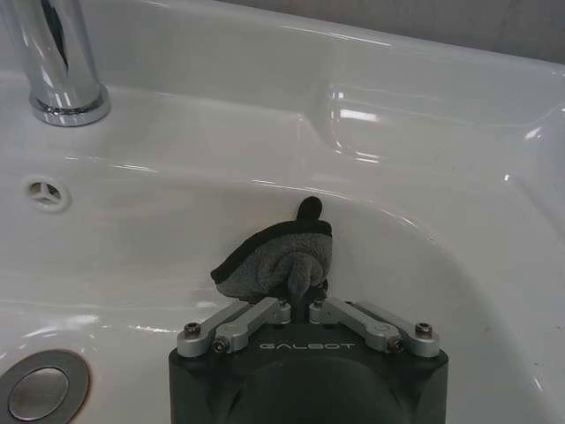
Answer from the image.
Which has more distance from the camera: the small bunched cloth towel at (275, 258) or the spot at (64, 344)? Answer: the spot at (64, 344)
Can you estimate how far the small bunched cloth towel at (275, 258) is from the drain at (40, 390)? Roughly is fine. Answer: 0.19m
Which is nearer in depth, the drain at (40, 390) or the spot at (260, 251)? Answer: the spot at (260, 251)
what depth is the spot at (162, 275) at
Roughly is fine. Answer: 0.26m
